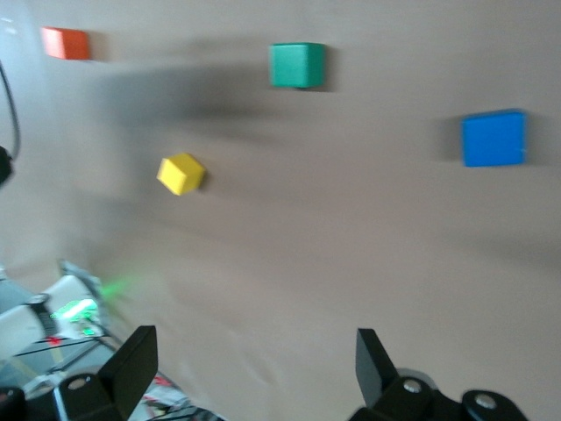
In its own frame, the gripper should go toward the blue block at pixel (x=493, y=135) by 0.219 m right and 0.115 m up.
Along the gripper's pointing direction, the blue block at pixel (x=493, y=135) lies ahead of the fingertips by 0.178 m.
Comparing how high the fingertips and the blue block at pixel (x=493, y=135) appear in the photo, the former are lower.
